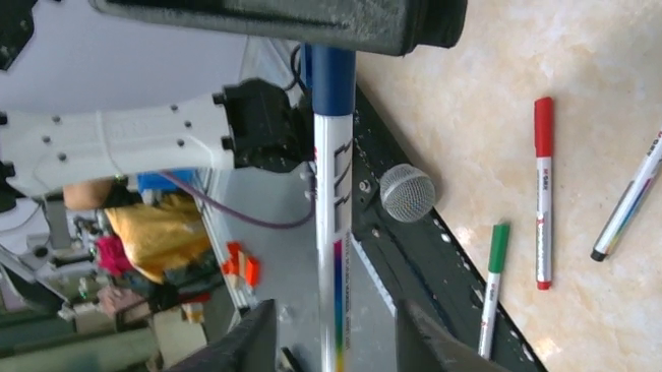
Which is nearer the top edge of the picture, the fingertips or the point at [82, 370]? The fingertips
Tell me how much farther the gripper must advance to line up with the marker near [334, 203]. 0.006 metres
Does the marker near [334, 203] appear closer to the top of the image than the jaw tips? Yes
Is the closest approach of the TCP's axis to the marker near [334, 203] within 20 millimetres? No
